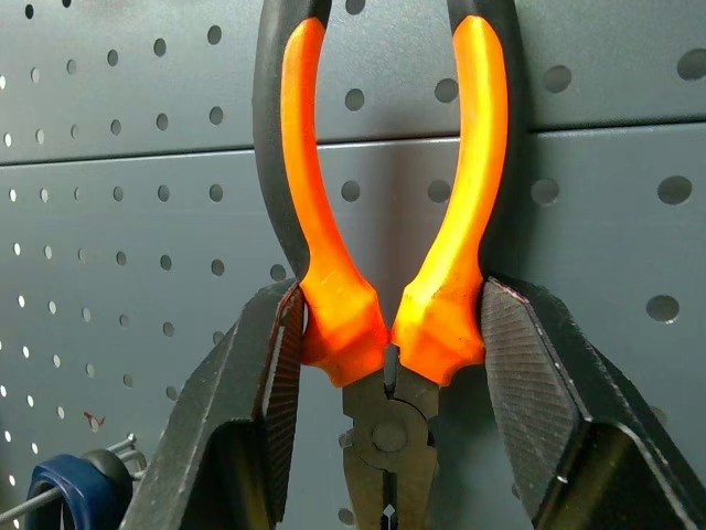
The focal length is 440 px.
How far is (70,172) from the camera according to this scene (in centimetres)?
18.2

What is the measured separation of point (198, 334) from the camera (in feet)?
0.512

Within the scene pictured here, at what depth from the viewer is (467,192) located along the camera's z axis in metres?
0.089

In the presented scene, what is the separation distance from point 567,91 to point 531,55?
1.1 cm

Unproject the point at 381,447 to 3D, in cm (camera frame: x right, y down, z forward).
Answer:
(0.7, 4.3, 9.9)

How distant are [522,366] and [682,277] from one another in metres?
0.048

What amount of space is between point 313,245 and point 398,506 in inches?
2.53

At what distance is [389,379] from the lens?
0.313 feet

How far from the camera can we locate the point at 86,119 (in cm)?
17.4

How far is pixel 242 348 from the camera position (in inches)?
2.79

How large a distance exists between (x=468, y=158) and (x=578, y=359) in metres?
0.045

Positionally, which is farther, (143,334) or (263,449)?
(143,334)

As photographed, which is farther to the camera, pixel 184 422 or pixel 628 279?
pixel 628 279

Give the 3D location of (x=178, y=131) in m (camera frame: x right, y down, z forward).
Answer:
(-0.060, -0.045, 0.151)

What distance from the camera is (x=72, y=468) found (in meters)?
0.148

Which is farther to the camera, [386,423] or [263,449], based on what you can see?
[386,423]

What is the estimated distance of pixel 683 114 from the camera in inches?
3.55

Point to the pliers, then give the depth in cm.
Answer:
[344,314], 9.0 cm
